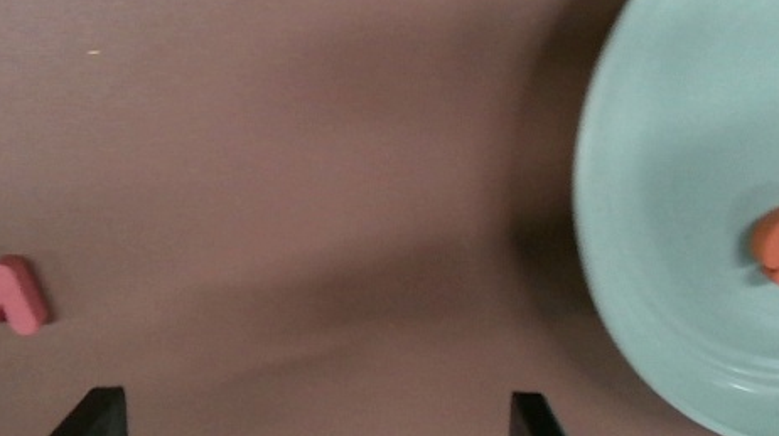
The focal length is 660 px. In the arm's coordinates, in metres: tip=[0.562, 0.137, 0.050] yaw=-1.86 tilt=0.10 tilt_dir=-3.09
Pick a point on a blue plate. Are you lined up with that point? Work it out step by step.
Blue plate: at (746, 91)
Spot straight below the gripper: (327, 312)
Error right in the picture ~ 0.131 m
Error up in the picture ~ 0.074 m
Picture right, in the arm's axes = (cos(yaw), sin(yaw)) = (cos(-1.86), sin(-1.86)) = (-0.285, -0.958)
Picture up, in the arm's axes = (-sin(yaw), cos(yaw)) = (0.958, -0.285)
Move = error right * picture right + error up * picture up = 0.131 * (-0.285, -0.958) + 0.074 * (0.958, -0.285) = (0.034, -0.147) m
Goal = tip + move = (0.562, 0.137) + (0.034, -0.147) = (0.596, -0.010) m
Length of the move = sqrt(0.034**2 + (-0.147)**2) = 0.151 m
Lined up (within 0.02 m)? 0.151 >= 0.02, so no
